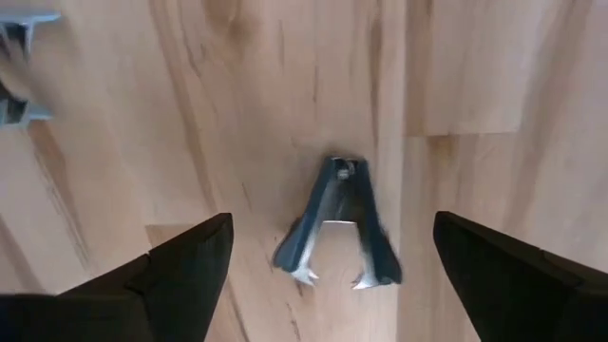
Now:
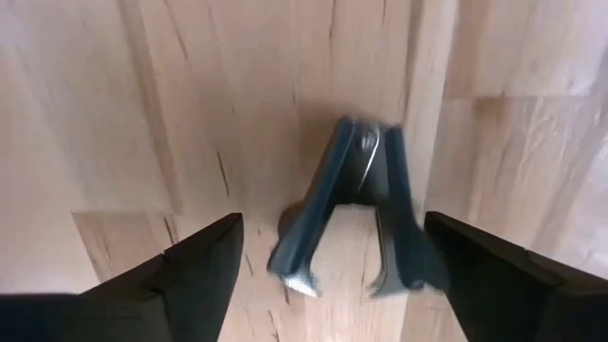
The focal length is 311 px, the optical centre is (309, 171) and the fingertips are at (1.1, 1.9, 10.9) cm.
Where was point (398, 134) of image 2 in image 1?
[365, 166]
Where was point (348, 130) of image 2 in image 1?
[330, 165]
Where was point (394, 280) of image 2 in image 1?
[370, 277]
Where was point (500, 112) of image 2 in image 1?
[451, 147]
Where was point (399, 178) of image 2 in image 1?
[369, 198]
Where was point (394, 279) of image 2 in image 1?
[370, 276]
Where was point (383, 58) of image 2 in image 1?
[355, 113]
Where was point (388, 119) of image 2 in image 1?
[364, 156]
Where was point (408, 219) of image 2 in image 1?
[377, 231]
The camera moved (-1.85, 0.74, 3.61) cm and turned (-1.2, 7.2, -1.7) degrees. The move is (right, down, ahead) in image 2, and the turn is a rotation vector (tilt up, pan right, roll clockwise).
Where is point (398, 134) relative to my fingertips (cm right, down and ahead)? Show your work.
Same point in image 1: (365, 166)
Lens distortion: small
Corrected for the turn = (365, 166) rotated by (1.2, -7.2, 1.7) degrees = (326, 161)
Parallax in x = 326 - 398 = -72 px
Pixels from centre = 326 - 309 = 17 px
Depth = (focal length * move right - pixels from centre * move ahead) / parallax = (311 * (-1.85) - 17 * 3.61) / (-72) = (-575.35 - 61.37) / (-72) = -636.72 / (-72) = 8.8 cm
Right of the camera = (x - centre x) * depth / focal length = (398 - 309) * 8.8 / 311 = 2.5 cm
Down from the camera = (y - centre y) * depth / focal length = (134 - 171) * 8.8 / 311 = -1.0 cm
From the fingertips = (right, down, depth) - fingertips = (2.5, -1.0, 8.8) - (1.1, 1.9, 10.9) = (1.4, -2.9, -2.1) cm
Between the fingers? no
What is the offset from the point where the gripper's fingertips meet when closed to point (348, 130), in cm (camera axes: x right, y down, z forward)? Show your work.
Same point in image 1: (330, 165)
Lens distortion: small
Corrected for the turn = (330, 165) rotated by (1.2, -7.2, 1.7) degrees = (291, 159)
Parallax in x = 291 - 348 = -57 px
Pixels from centre = 291 - 309 = -18 px
Depth = (focal length * move right - pixels from centre * move ahead) / parallax = (311 * (-1.85) - (-18) * 3.61) / (-57) = (-575.35 - (-64.98)) / (-57) = -510.37 / (-57) = 9.0 cm
Right of the camera = (x - centre x) * depth / focal length = (348 - 309) * 9.0 / 311 = 1.1 cm
Down from the camera = (y - centre y) * depth / focal length = (130 - 171) * 9.0 / 311 = -1.2 cm
From the fingertips = (right, down, depth) - fingertips = (1.1, -1.2, 9.0) - (1.1, 1.9, 10.9) = (0.0, -3.1, -1.9) cm
Between the fingers? no
